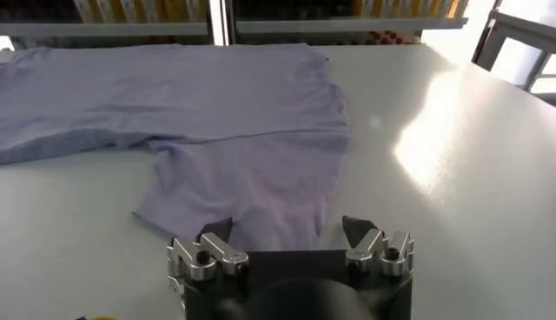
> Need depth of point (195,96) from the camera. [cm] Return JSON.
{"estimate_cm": 40.2}
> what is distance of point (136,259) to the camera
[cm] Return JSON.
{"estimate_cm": 20.7}
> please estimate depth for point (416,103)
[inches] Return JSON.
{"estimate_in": 15.7}
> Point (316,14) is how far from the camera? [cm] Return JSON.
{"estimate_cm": 105.0}
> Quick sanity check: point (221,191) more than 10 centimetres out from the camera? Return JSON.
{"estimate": true}
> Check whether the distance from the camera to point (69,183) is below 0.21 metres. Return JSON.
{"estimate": false}
